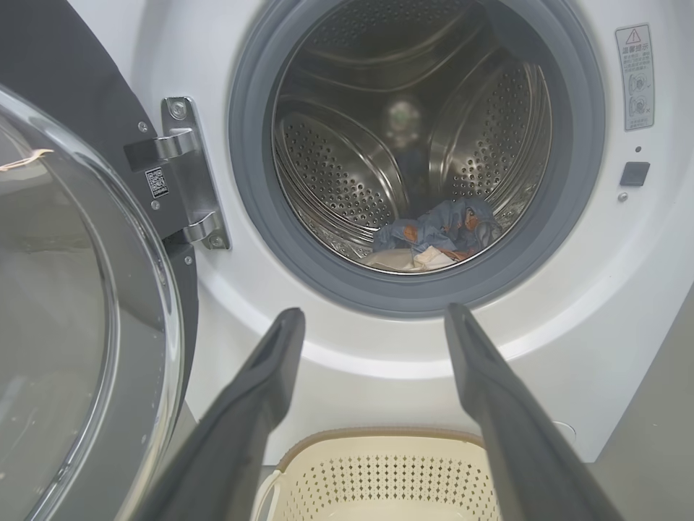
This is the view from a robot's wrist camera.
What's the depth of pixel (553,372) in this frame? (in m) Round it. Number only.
0.41
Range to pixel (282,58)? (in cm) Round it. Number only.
29
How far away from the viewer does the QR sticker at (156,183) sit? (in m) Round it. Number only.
0.29
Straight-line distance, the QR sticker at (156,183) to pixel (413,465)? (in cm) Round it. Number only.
46
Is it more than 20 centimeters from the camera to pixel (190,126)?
Yes.
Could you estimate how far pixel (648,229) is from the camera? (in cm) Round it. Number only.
32
